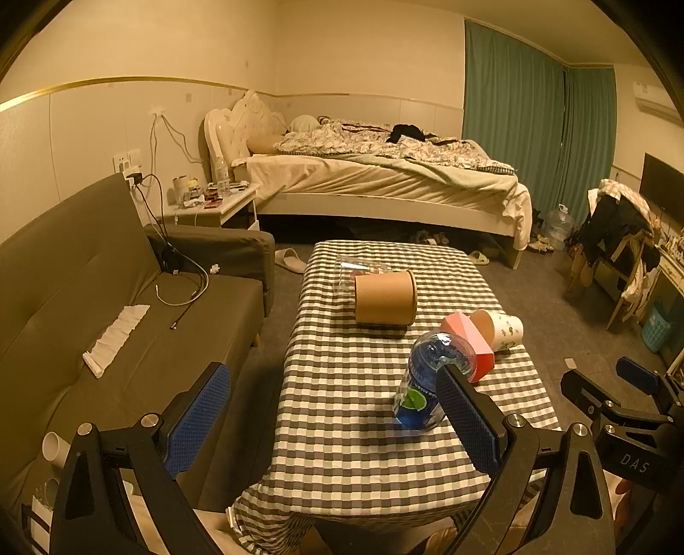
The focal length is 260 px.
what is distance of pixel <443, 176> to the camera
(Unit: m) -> It's about 1.314 metres away.
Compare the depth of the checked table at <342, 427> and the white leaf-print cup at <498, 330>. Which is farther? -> The white leaf-print cup, by depth.
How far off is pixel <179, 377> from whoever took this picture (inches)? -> Looks like 21.3 inches.
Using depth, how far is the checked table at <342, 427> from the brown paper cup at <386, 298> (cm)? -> 18.6 centimetres or so.
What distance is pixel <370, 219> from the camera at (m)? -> About 1.794 metres.
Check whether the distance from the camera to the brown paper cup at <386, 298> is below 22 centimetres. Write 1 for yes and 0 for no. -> 0
